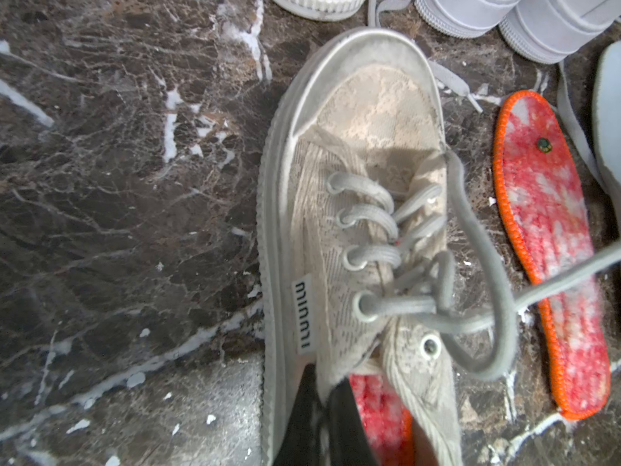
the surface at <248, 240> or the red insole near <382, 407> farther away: The surface at <248, 240>.
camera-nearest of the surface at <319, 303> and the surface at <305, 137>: The surface at <319, 303>.
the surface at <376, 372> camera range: 88 mm.
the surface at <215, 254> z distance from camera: 146 mm.
